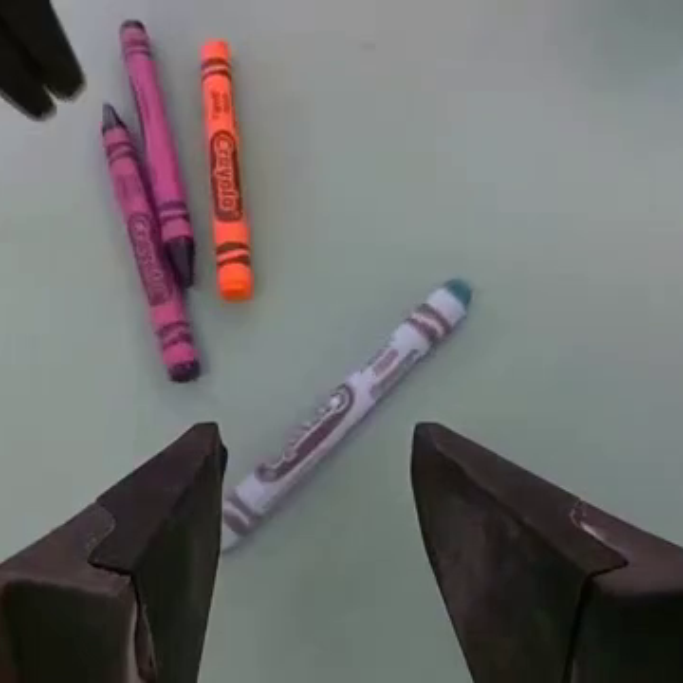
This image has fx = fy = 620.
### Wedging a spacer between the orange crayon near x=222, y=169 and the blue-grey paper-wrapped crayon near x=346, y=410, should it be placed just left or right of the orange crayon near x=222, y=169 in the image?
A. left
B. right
B. right

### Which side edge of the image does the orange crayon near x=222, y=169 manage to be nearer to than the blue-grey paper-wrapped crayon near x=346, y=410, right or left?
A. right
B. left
B. left

